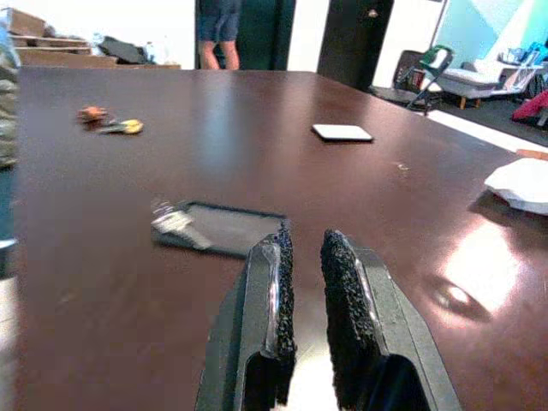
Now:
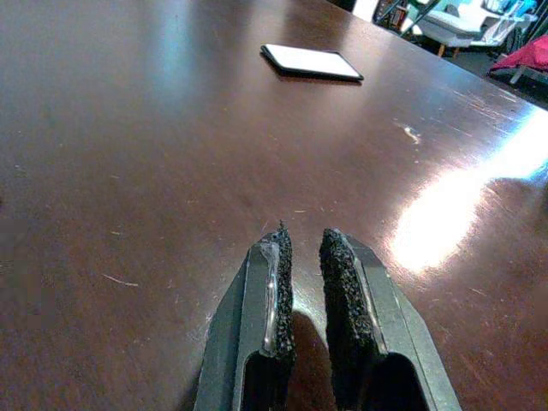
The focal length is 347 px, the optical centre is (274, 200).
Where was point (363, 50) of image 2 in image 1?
[373, 120]
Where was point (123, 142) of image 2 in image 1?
[255, 178]
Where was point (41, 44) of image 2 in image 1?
[203, 138]
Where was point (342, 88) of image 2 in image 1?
[359, 147]
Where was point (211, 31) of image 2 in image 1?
[278, 119]
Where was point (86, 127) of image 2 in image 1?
[238, 173]
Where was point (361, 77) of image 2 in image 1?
[374, 138]
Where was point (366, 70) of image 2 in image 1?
[374, 134]
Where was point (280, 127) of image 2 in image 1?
[323, 169]
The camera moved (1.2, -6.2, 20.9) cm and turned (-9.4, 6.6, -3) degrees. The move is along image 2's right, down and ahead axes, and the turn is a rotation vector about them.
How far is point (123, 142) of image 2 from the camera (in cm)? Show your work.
In image 1: (255, 178)
Lens distortion: small
With the camera's turn undone = (255, 178) rotated by (9.4, -6.6, 3) degrees = (216, 117)
Parallax in x = 216 - 123 = 93 px
Pixels from centre = 216 - 274 = -58 px
Depth = (focal length * move right - pixels from centre * move ahead) / parallax = (347 * 1.2 - (-58) * 20.9) / 93 = (416.4 - (-1212.2)) / 93 = 1628.6 / 93 = 17.5 cm
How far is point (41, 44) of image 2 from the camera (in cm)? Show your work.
In image 1: (203, 138)
Lens distortion: small
With the camera's turn undone = (203, 138) rotated by (9.4, -6.6, 3) degrees = (161, 69)
Parallax in x = 161 - 41 = 120 px
Pixels from centre = 161 - 274 = -113 px
Depth = (focal length * move right - pixels from centre * move ahead) / parallax = (347 * 1.2 - (-113) * 20.9) / 120 = (416.4 - (-2361.7)) / 120 = 2778.1 / 120 = 23.2 cm
